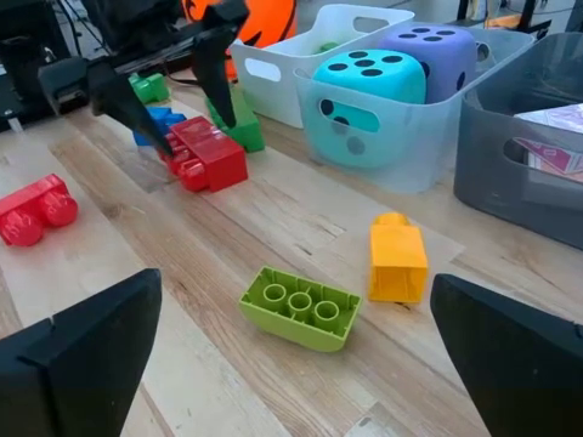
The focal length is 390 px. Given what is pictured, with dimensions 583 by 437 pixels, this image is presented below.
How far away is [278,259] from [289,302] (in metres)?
0.06

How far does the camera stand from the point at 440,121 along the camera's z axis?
0.29 meters

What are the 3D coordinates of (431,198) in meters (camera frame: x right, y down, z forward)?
(0.113, -0.016, 0.330)

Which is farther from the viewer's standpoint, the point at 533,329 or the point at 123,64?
the point at 123,64

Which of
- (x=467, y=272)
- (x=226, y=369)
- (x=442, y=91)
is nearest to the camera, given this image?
(x=226, y=369)

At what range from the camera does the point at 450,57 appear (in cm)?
36.9

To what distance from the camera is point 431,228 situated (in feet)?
0.99

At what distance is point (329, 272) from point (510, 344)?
0.629 feet

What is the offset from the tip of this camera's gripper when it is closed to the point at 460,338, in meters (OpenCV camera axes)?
(0.038, 0.009, -0.013)

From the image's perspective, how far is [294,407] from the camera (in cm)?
20.1

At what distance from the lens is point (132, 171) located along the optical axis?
39.4 cm

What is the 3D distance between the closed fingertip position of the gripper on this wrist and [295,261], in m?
0.17

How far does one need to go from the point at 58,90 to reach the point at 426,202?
0.29m

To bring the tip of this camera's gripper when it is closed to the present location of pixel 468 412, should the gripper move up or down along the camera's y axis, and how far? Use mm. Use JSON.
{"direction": "down", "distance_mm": 74}

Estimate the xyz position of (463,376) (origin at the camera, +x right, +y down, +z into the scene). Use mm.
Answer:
(41, 38, 97)

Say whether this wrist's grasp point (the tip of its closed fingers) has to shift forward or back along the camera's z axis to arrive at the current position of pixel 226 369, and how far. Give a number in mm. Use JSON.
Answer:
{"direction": "forward", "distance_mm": 109}

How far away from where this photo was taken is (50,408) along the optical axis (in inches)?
2.29

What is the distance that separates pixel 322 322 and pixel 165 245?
0.15m

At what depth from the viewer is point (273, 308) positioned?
227 mm

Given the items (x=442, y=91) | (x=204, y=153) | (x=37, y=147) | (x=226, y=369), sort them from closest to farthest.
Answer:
(x=226, y=369) → (x=204, y=153) → (x=442, y=91) → (x=37, y=147)

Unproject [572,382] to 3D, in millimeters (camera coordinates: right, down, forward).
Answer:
(46, 27, 68)

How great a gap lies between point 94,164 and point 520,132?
38.6 centimetres

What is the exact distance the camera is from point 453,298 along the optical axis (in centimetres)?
10.0

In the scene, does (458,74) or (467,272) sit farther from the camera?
(458,74)

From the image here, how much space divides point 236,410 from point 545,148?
0.775ft

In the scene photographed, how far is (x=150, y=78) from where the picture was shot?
0.52 meters

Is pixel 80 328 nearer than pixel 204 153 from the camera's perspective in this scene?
Yes
